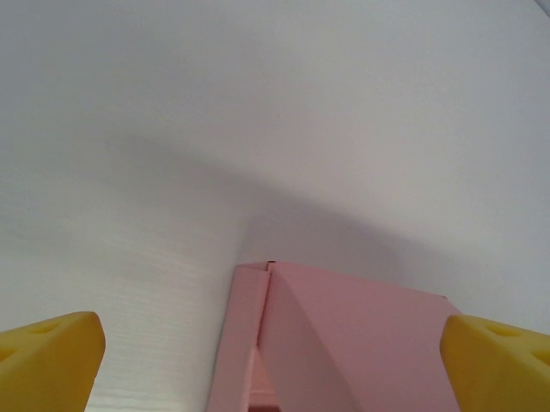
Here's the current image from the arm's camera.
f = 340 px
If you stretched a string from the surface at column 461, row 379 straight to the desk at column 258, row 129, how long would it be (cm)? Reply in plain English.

Around 17.6 cm, point to point.

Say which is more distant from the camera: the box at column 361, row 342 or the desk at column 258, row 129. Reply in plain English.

The desk is further away.

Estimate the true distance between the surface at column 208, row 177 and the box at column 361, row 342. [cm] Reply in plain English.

Close to 12.4 cm.

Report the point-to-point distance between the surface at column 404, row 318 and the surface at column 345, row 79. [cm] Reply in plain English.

That's roughly 17.9 cm.

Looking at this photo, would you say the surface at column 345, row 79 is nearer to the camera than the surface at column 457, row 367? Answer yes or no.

No.

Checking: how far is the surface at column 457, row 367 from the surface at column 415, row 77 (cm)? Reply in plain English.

My estimate is 28.0 cm.

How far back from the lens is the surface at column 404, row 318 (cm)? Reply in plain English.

18.5 cm or so.

